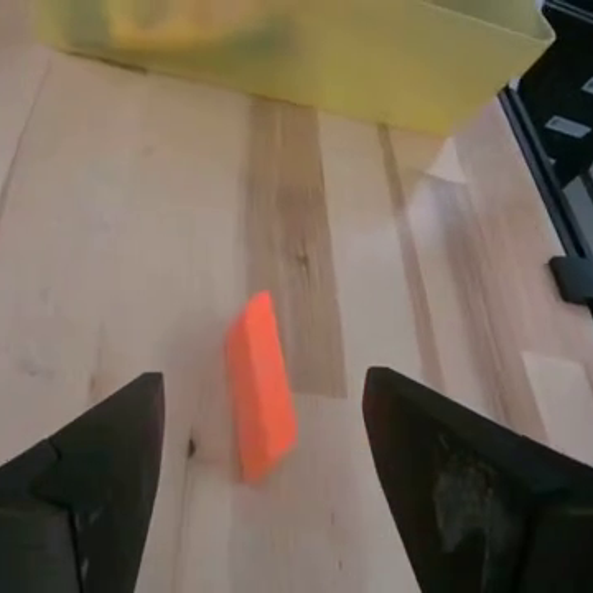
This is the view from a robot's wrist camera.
Input: What's the z-distance of the yellow bin from the camera?
Output: Approximately 25.7 centimeters
Input: How wide does the hand have to open to take the eraser?
Output: Approximately 2.0 centimeters
Input: From end to end, how long is the eraser?
Output: Approximately 6.0 centimeters
